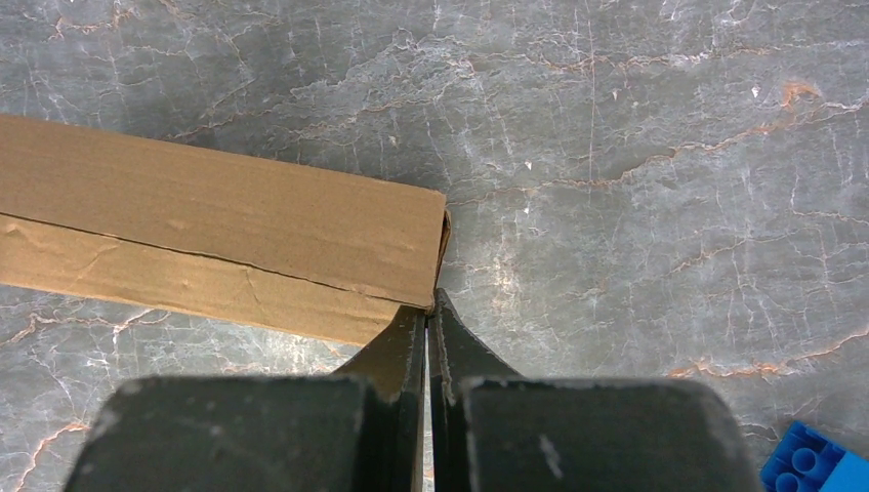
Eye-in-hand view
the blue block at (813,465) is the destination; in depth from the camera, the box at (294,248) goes farther
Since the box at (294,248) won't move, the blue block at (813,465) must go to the left in the image to meet it.
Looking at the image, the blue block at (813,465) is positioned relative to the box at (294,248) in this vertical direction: down.
